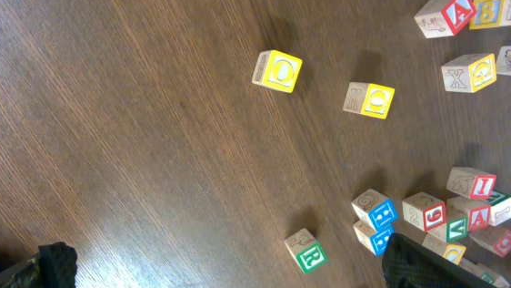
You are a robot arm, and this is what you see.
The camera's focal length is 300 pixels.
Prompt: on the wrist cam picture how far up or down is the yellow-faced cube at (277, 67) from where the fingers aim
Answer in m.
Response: Up 0.026 meters.

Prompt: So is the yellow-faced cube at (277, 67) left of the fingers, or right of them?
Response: Right.

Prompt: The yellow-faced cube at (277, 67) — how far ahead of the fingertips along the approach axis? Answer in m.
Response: 0.193 meters.

